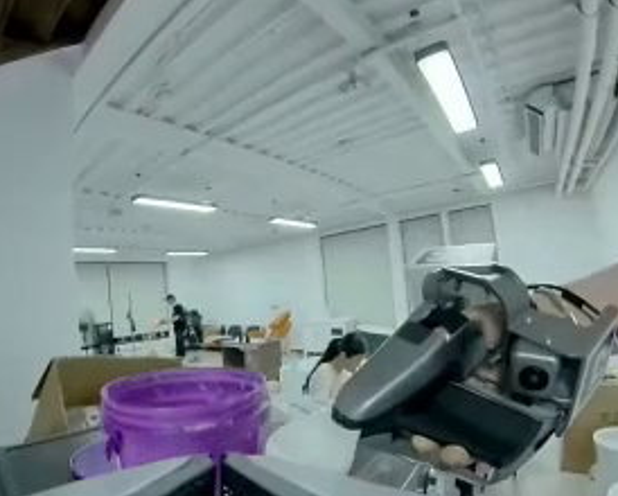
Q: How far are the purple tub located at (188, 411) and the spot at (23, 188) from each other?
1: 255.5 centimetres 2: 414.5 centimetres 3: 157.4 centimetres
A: 3
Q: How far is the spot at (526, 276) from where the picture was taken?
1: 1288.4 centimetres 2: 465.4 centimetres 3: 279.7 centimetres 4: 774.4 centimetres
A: 2
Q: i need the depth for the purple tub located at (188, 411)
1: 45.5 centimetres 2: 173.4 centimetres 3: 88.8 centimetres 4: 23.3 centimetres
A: 4
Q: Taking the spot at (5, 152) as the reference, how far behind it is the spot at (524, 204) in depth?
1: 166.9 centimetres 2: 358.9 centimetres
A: 2
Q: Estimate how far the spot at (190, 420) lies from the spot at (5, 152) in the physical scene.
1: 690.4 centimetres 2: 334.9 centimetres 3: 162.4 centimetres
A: 3
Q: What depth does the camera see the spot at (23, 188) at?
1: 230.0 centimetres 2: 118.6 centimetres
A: 2
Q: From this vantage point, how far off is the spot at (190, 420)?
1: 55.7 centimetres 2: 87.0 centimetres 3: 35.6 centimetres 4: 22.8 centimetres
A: 4
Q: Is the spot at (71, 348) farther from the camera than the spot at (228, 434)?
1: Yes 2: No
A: 1
